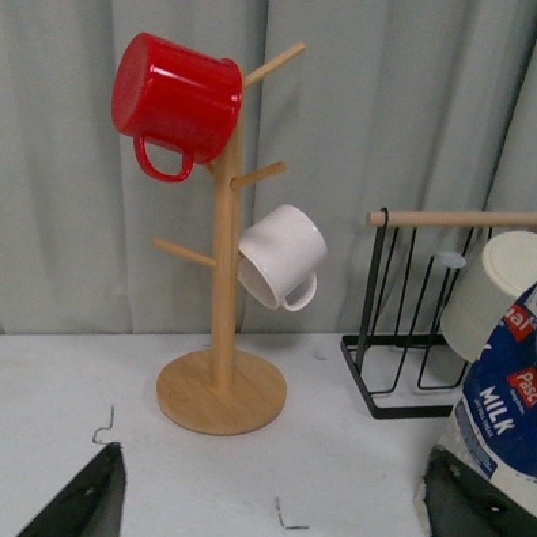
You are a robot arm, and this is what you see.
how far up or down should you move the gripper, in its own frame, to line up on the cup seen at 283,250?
9.7 cm down
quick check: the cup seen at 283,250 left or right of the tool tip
right
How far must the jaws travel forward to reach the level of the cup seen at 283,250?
35.0 cm
